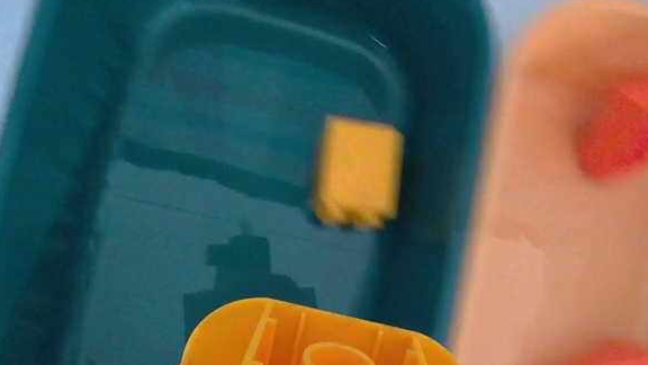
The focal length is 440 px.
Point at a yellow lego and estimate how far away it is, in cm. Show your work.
Position in the image: (361, 152)
Endpoints: (353, 225), (364, 122)
Size in the image = √((364 - 353)² + (225 - 122)²) = 104 px
Actual size ≈ 4.7 cm
Depth = focal length · actual size / size in the image = 440 · 4.7 / 104 = 19.9 cm
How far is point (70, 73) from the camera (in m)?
0.162
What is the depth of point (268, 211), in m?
0.216
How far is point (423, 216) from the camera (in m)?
0.194
